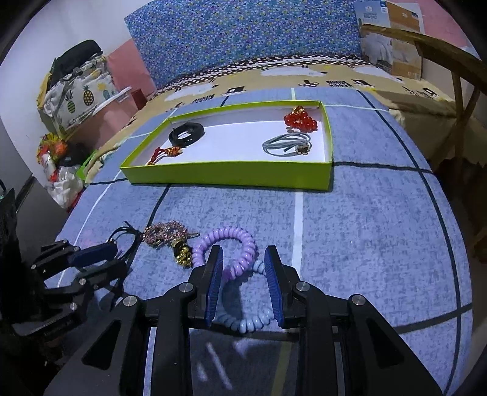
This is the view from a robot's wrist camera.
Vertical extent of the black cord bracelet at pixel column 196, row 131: 0.7 inches
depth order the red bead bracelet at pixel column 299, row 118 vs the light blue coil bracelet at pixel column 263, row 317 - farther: The red bead bracelet
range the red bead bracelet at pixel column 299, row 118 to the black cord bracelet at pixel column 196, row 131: 6.2 inches
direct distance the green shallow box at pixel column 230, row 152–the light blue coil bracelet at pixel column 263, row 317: 7.8 inches
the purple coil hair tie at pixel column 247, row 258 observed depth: 5.2 inches
